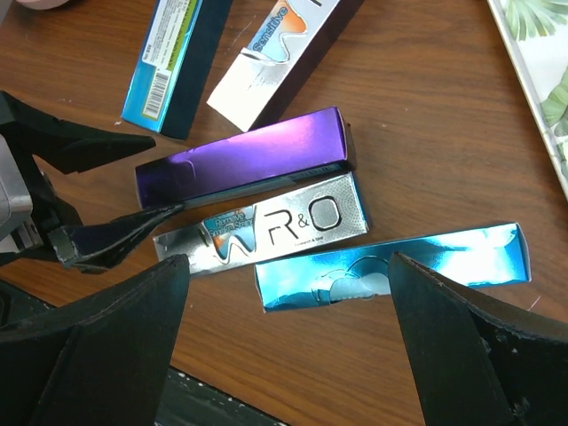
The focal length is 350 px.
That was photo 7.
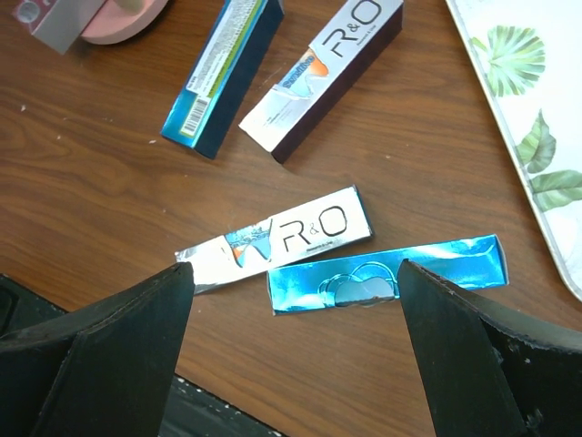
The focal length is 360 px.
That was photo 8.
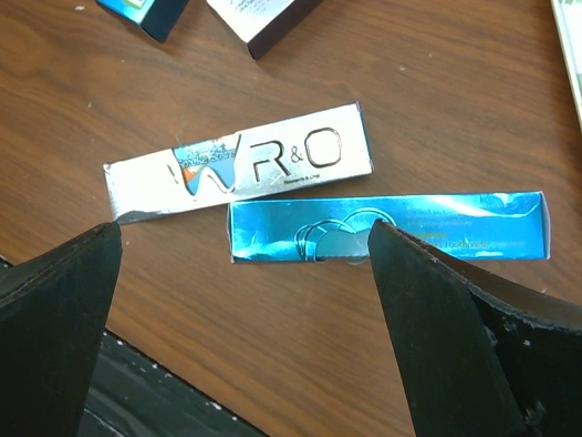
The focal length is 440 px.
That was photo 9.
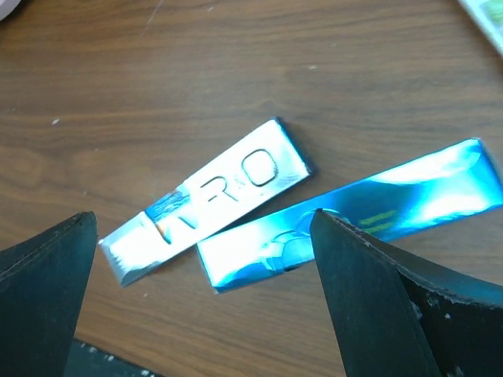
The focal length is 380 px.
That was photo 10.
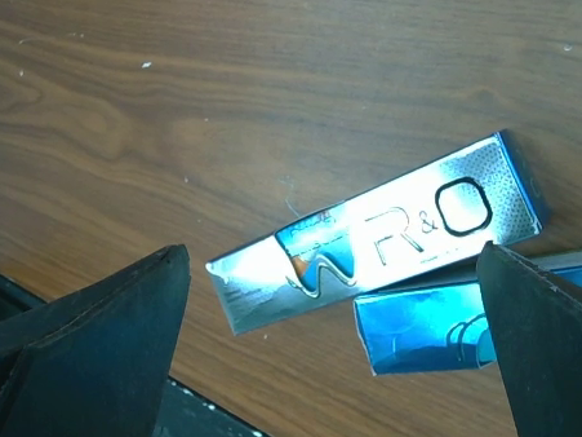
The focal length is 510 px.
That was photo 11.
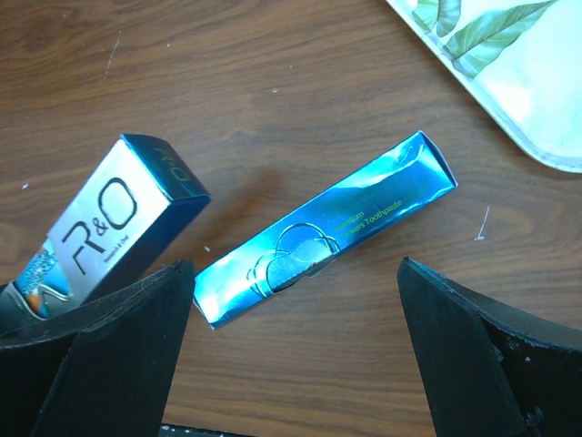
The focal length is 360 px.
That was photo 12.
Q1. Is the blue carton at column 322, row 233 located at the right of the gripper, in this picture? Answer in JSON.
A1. {"estimate": true}

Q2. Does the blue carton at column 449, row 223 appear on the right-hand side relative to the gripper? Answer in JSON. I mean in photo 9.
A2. {"estimate": true}

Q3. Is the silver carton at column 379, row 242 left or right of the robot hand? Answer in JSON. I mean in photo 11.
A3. {"estimate": "right"}

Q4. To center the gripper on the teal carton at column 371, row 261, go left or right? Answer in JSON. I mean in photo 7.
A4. {"estimate": "right"}

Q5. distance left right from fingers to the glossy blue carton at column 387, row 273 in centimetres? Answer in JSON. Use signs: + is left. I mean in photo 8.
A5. {"left_cm": -7}

